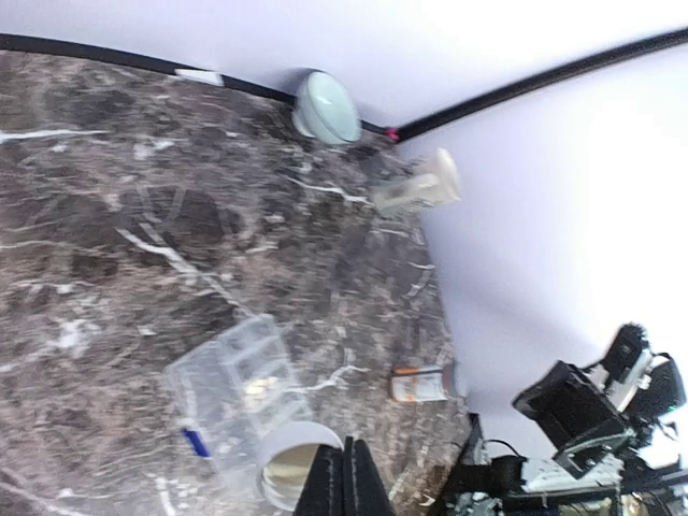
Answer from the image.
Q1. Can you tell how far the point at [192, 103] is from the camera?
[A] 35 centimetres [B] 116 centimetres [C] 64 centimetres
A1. A

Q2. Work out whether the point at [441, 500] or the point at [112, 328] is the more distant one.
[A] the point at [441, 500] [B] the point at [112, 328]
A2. A

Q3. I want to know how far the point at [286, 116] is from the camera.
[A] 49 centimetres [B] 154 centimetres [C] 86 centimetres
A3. A

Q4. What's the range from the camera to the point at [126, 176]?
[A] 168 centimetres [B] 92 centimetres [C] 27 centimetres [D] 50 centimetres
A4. C

